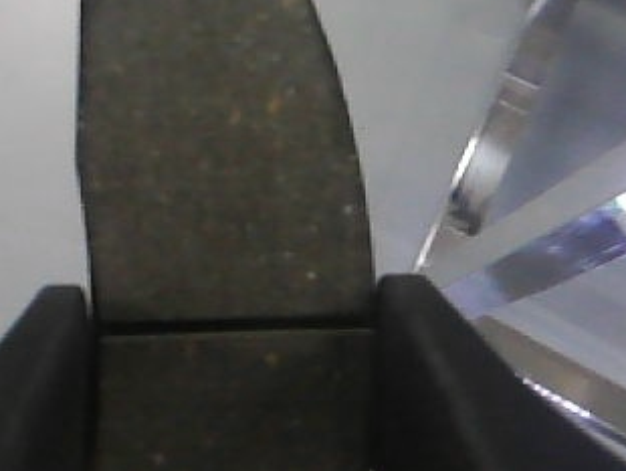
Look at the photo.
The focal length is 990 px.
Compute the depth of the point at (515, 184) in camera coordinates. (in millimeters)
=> 1165
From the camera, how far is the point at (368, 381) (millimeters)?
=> 122
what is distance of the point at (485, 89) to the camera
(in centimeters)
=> 117.5
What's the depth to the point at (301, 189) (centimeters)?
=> 12.0
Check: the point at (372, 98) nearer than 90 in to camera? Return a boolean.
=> true
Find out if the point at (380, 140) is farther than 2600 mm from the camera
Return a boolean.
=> false
